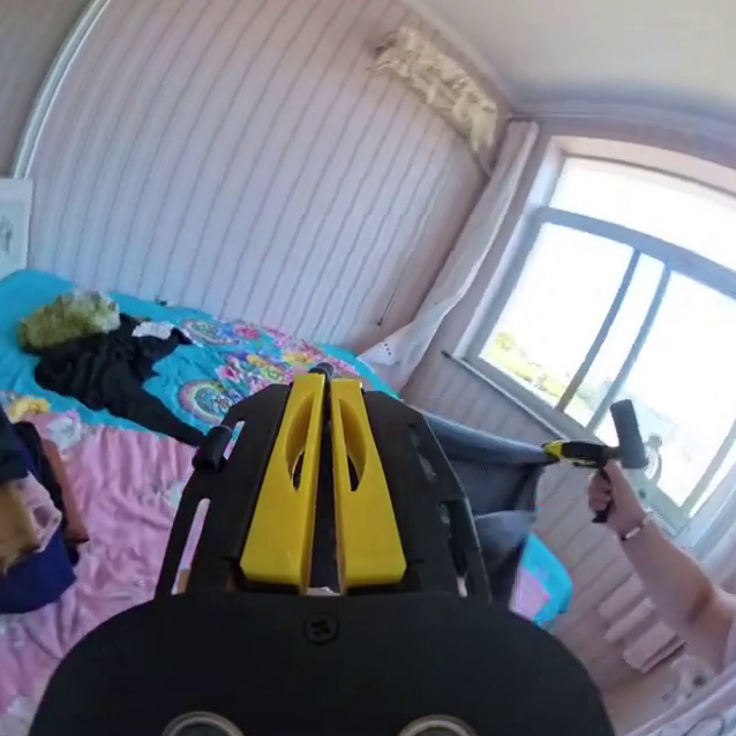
depth of the surface at <577, 280> (cm)	253
camera-nearest of the surface at <472, 222> and the surface at <607, 238>	surface at <607, 238>
the surface at <426, 104> distance from viewpoint (cm)	235
